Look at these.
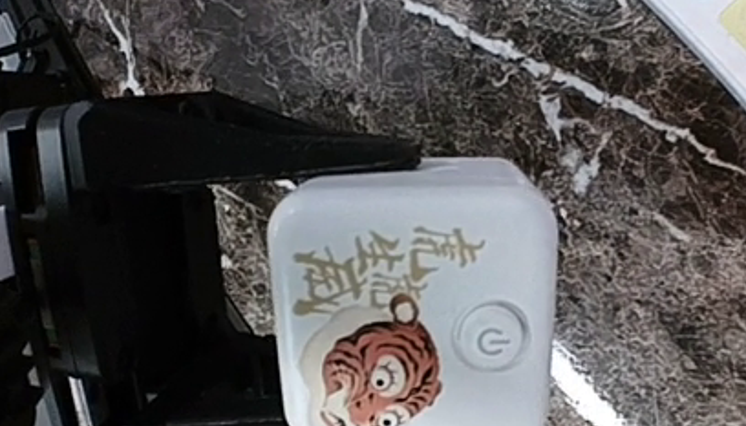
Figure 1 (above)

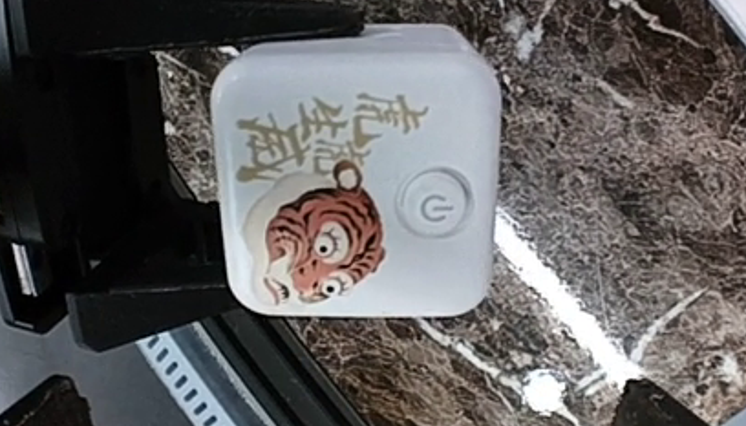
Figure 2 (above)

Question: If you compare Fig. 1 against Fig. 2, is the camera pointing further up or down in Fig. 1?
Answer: up

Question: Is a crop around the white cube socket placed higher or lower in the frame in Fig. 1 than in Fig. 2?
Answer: lower

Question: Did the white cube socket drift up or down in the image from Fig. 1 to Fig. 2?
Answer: up

